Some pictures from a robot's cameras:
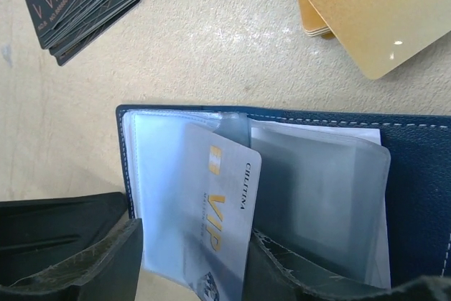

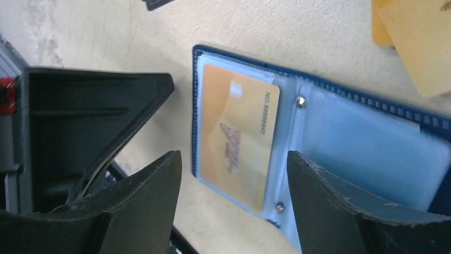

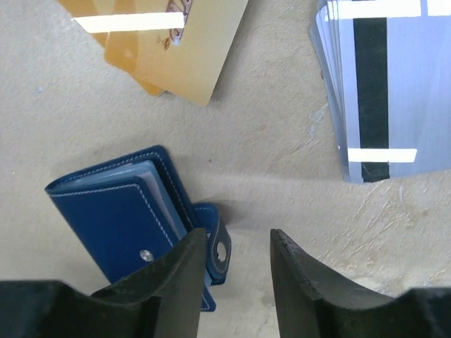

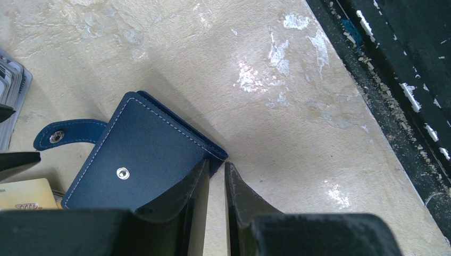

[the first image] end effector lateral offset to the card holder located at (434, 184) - Right: 8 cm
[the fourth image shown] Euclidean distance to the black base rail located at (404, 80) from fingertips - 12 cm
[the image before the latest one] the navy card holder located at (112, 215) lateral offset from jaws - Left: 7 cm
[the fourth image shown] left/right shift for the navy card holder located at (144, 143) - Left: 5 cm
